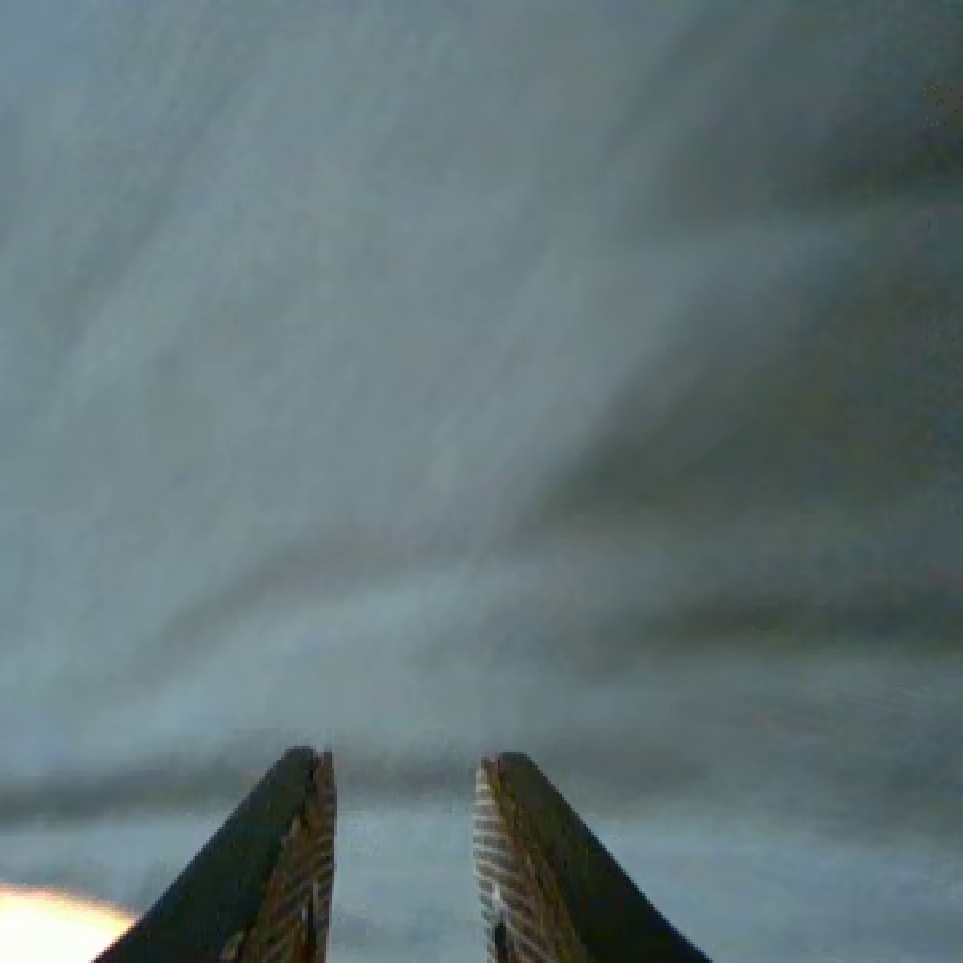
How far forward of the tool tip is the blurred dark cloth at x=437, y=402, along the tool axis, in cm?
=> 8.7 cm
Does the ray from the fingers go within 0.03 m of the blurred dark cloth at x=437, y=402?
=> yes
